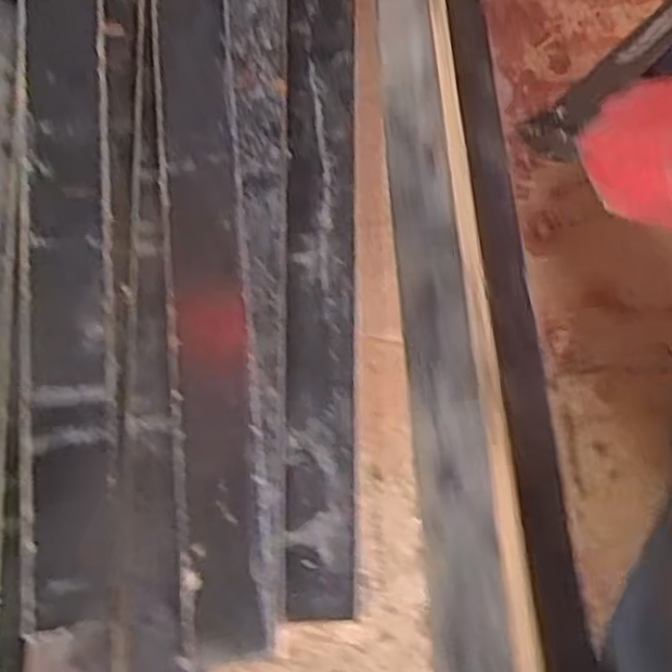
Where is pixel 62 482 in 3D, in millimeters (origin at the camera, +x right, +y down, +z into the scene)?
(-155, 83, 489)

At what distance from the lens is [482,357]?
399 mm

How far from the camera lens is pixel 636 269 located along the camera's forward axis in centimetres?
51.0

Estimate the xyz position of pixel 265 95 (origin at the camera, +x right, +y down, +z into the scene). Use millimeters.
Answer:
(-48, -165, 537)

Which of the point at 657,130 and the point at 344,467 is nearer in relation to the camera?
the point at 657,130

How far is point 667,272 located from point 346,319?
218 millimetres

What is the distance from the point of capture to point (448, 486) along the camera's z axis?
1.312 feet

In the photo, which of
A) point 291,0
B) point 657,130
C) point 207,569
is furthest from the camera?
point 291,0

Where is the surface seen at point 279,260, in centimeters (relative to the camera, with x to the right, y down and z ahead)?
(-3.6, -5.0, 52.6)

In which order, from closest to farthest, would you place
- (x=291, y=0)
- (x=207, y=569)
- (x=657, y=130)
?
(x=657, y=130) → (x=207, y=569) → (x=291, y=0)

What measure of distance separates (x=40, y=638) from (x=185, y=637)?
0.076 metres

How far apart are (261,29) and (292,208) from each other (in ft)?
0.421

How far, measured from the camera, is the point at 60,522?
485 millimetres

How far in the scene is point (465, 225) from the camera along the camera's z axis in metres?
0.423

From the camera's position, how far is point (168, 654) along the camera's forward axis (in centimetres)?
48.1

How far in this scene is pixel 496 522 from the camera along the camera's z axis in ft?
1.218

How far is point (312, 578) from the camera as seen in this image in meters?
0.507

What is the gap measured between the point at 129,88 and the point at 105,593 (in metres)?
0.312

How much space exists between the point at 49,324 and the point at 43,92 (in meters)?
0.150

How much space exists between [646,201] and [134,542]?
1.140 ft

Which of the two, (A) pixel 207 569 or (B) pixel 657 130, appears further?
(A) pixel 207 569

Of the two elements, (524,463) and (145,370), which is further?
(145,370)

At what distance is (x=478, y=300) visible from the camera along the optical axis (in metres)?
0.409
